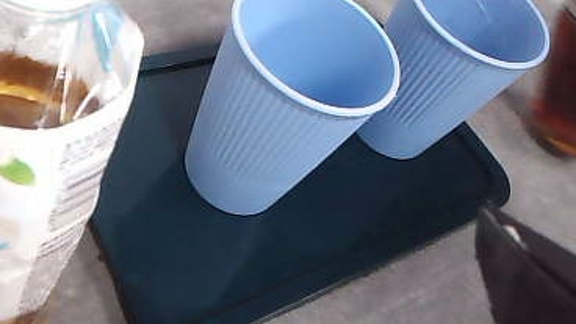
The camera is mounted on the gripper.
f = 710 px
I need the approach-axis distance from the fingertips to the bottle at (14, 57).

The bottle at (14, 57): 57 mm.

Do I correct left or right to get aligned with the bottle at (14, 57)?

For the bottle at (14, 57), it's left.

